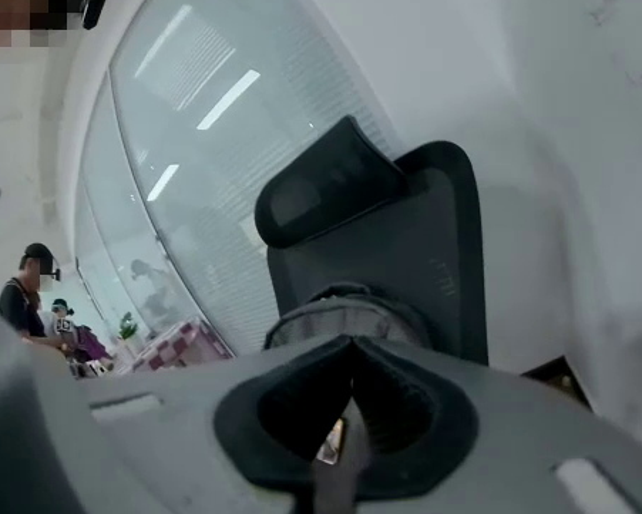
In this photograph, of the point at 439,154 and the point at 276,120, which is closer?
the point at 439,154

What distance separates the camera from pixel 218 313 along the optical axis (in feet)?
3.196

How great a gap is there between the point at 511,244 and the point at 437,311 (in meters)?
0.292

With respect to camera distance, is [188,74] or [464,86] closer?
[464,86]

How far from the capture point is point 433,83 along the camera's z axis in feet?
1.058

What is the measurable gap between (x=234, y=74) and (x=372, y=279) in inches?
27.58

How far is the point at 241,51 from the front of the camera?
467 mm

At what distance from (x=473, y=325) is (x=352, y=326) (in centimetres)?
17.1

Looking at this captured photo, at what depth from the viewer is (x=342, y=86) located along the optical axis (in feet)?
1.358

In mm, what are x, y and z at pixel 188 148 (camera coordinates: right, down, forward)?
(-495, -376, 677)

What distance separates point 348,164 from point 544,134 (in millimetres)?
425

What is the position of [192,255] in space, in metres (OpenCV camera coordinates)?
(-0.553, 0.004, 0.883)

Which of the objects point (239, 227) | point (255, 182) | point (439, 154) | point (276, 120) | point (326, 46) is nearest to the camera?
point (439, 154)

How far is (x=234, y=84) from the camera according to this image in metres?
0.517

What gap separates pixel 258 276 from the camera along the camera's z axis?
756mm

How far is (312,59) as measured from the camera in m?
0.410

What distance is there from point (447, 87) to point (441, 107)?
0.047 metres

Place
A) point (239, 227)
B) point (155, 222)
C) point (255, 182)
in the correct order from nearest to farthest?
point (255, 182) → point (239, 227) → point (155, 222)

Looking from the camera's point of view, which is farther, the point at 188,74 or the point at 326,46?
the point at 188,74

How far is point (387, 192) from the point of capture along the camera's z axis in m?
0.326

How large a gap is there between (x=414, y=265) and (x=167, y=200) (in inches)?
39.27

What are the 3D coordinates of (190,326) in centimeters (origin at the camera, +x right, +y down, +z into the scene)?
(-67.6, 36.7, 104.0)

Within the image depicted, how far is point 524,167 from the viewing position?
0.995 ft
